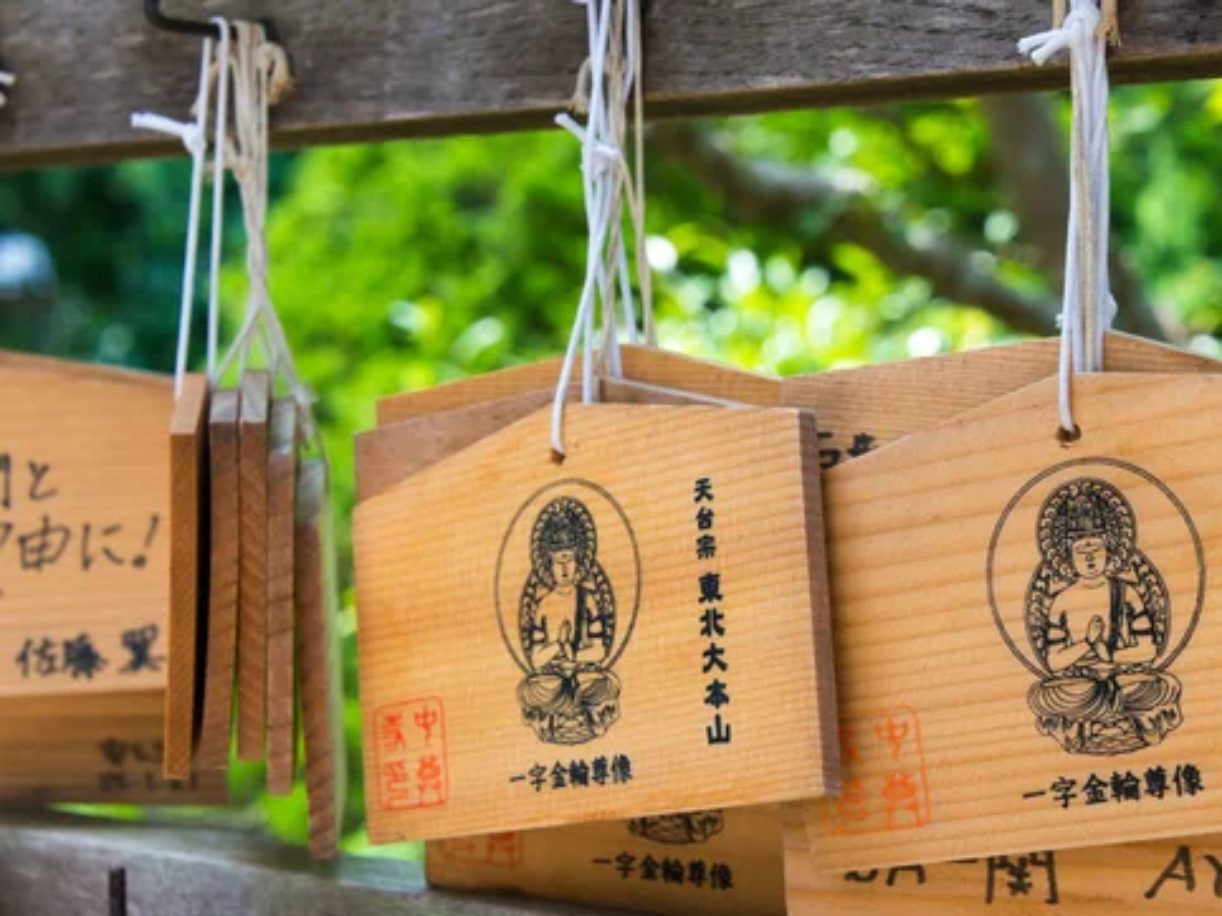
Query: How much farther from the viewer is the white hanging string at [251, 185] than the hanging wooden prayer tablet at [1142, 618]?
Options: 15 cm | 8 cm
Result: 15 cm
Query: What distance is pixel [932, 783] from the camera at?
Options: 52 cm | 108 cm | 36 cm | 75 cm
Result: 52 cm
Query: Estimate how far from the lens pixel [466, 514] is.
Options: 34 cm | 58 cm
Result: 58 cm
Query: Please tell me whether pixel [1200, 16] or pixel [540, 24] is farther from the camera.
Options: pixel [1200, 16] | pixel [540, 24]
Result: pixel [540, 24]
